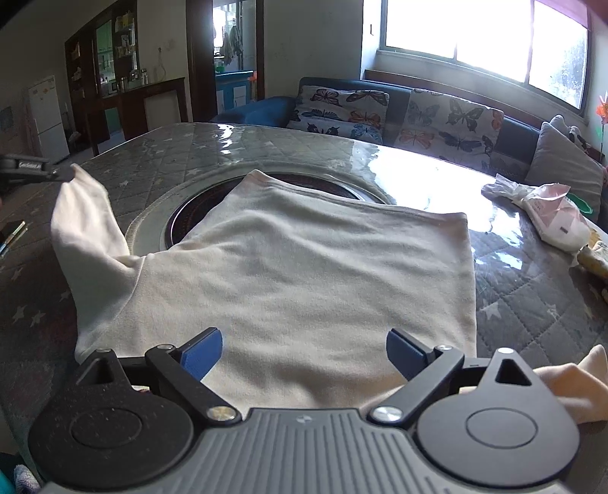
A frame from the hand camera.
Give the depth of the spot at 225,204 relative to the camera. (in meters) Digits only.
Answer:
0.32
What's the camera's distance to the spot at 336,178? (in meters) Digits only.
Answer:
0.39
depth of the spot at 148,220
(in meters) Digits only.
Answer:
0.31
